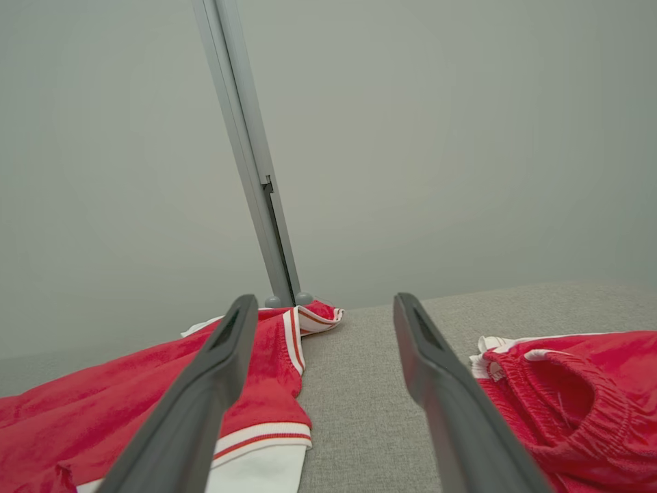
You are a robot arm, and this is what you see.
What's the distance to pixel (478, 177) from the camera position (metres)? 0.653 metres.
From where the camera stands, is pixel (521, 160) or pixel (597, 452) closer? Pixel (597, 452).
Am I right that pixel (285, 87) is closer to the camera than pixel (386, 429), or not? (Y/N) N.
What's the distance from my viewpoint to pixel (449, 251) (metres)? 0.696 metres.
In this picture, how far from the camera is pixel (185, 207) (metres)? 0.688 metres.
Between pixel (185, 207) and pixel (478, 177), how far is it (metres)? 0.578 metres.
What's the distance between pixel (521, 160) and pixel (449, 251) (metres)? 0.210 metres.
